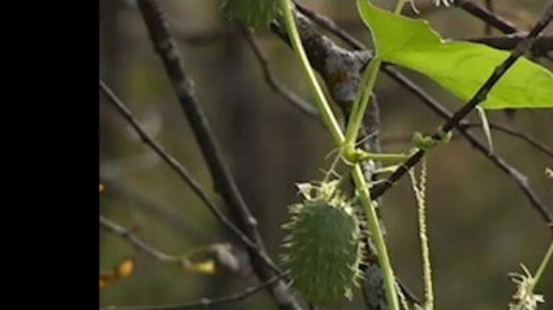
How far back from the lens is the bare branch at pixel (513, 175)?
Depth: 1.162 m.
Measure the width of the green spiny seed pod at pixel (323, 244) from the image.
roughly 0.030 m
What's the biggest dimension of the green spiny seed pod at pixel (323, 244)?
It's 0.046 m long.
